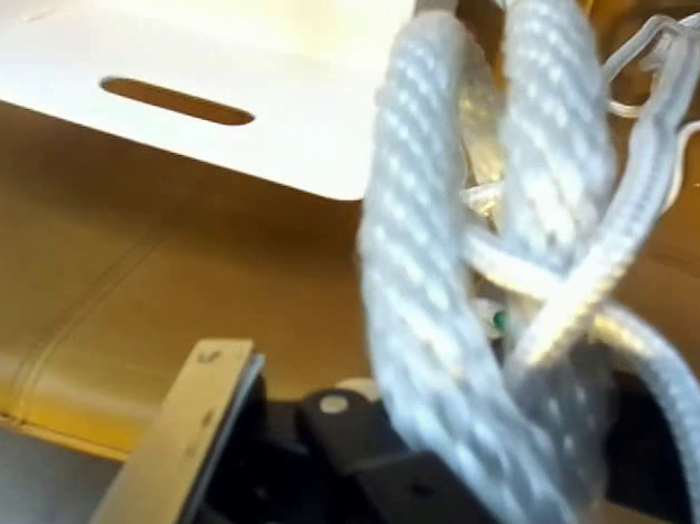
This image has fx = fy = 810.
Pick the nearer of the point at (10, 455) and the point at (214, 449). Use a full sentence. In the depth comparison of the point at (10, 455) and the point at (214, 449), the closer one is the point at (214, 449).
Pick the nearer of the point at (35, 211) and the point at (129, 337). Use a full sentence. In the depth comparison of the point at (35, 211) and the point at (129, 337), the closer one is the point at (129, 337).
Is the bin @ (154, 10) less than 0.3m from the camera? Reply YES or NO. NO
